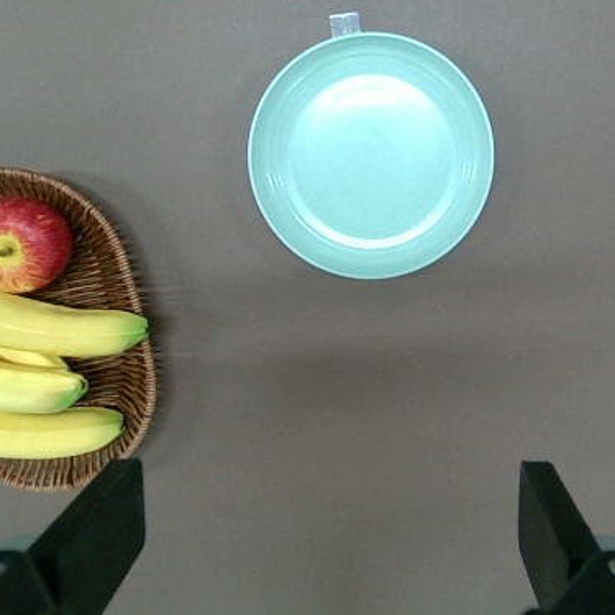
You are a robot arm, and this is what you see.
Q: Tell me how wide the plate near (371, 136) is. Report lengths in inches.
A: About 7.7 inches.
